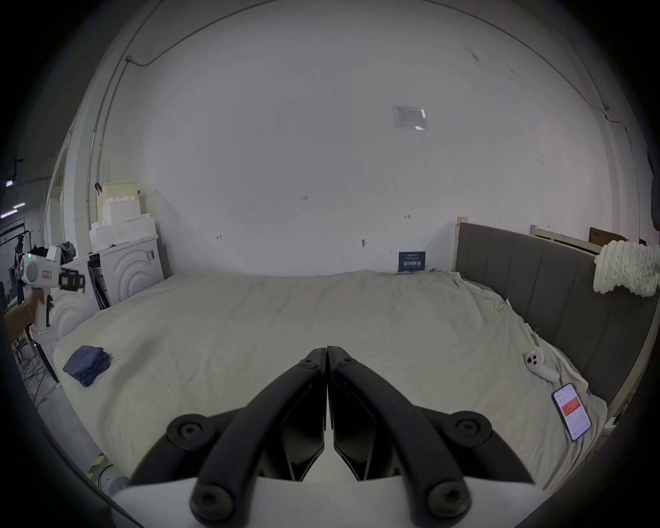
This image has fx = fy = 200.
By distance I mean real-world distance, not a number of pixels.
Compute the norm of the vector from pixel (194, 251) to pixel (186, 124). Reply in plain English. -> Roughly 1.040 m.
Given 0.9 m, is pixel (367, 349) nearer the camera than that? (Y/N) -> Y.
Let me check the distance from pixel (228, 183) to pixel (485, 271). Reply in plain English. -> The distance is about 1.558 m.
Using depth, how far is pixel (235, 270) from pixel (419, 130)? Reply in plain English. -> My estimate is 1.530 m.
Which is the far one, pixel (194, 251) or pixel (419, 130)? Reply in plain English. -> Pixel (194, 251) is the farther one.
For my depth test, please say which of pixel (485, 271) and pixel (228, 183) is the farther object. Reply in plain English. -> Pixel (228, 183) is the more distant one.
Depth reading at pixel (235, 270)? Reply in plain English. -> Its depth is about 1.275 m.
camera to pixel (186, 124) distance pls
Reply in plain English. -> It's 0.983 m away.
